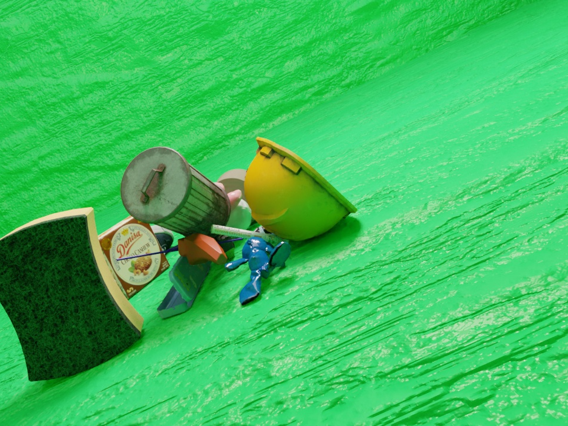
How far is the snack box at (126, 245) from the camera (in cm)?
119.4
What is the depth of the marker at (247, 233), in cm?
98.6
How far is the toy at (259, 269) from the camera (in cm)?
89.5
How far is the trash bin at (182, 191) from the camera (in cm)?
96.7
